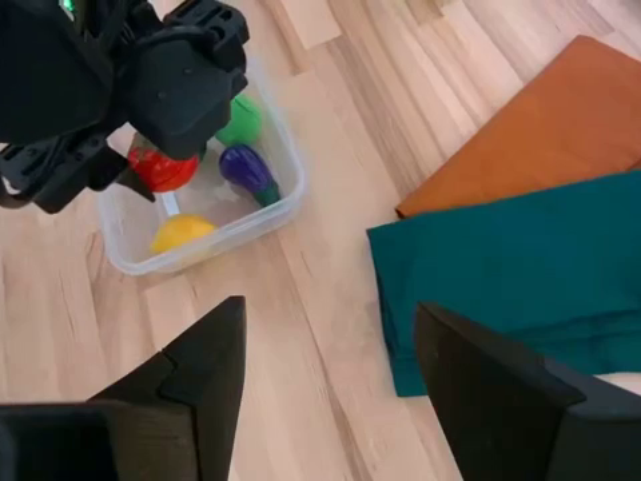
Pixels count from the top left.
Question: In the camera view, which horizontal direction from the gripper is the dark green cloth at (556, 267) in?
Answer: right

Question: Compared to the orange cloth at (562, 112), which way vertically is the dark green cloth at (556, 267) in the image, down or up?
Answer: down

Question: Is 8.3 cm of forward travel too little to carry the fingertips to the point where they line up with the dark green cloth at (556, 267)? Reply YES or NO.
Answer: YES

Question: in the photo, which way should the gripper shift sideways to get out of the way of the orange cloth at (562, 112)?
Answer: left

